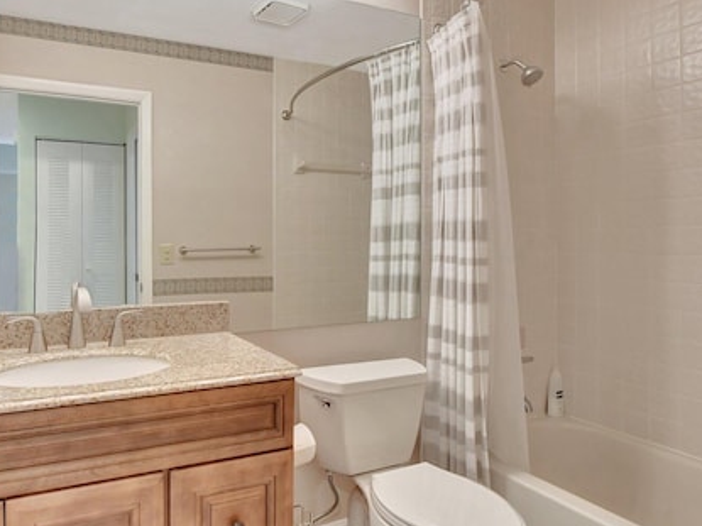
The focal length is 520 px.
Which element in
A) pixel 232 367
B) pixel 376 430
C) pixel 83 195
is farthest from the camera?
pixel 376 430

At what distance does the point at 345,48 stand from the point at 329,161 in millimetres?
446

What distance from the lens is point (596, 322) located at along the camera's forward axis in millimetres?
2454

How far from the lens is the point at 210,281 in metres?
1.68

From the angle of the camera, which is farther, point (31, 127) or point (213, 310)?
point (213, 310)

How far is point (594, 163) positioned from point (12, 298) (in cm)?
238

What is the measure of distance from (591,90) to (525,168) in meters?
0.45

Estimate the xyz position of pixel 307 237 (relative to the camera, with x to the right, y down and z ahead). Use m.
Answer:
(-0.17, -0.10, 1.92)

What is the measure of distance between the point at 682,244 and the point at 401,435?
1328 mm

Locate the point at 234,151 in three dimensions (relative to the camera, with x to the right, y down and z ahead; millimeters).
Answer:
(-402, -381, 1725)

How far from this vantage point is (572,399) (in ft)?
8.37

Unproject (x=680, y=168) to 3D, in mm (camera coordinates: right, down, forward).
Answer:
(1274, -372, 2139)

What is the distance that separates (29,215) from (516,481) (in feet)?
5.88

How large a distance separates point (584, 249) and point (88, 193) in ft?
6.94

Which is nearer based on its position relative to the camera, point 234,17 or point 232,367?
point 232,367

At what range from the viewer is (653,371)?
224 centimetres

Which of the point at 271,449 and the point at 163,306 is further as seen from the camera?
the point at 163,306

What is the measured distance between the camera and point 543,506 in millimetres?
1772

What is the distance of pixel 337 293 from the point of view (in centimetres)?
200

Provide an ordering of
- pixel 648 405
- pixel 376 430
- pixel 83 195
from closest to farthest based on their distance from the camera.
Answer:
1. pixel 83 195
2. pixel 376 430
3. pixel 648 405

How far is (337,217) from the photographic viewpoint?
199 cm

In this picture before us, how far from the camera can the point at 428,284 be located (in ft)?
7.23

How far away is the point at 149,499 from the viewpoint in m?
1.06
